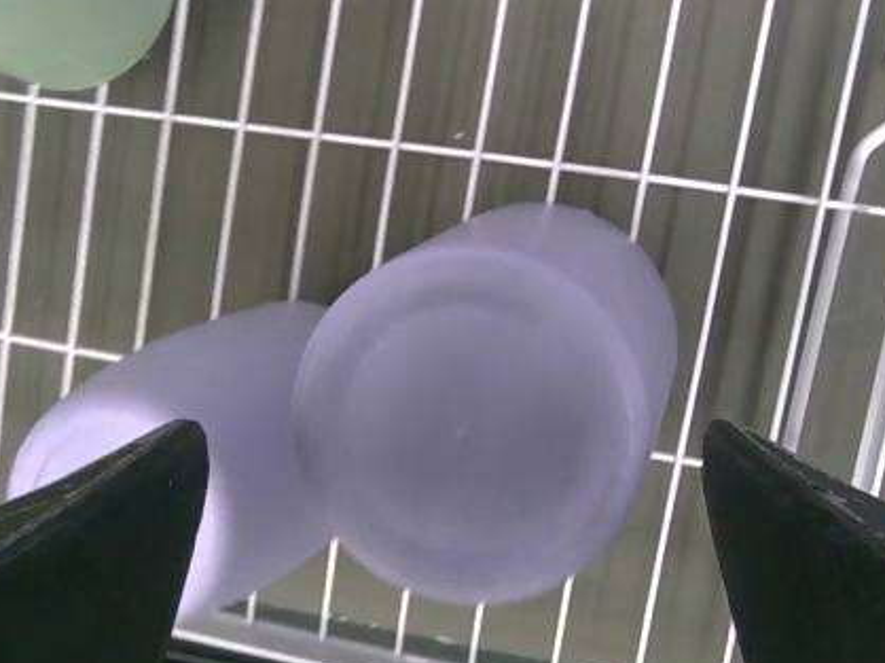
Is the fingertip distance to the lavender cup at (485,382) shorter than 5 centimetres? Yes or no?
Yes

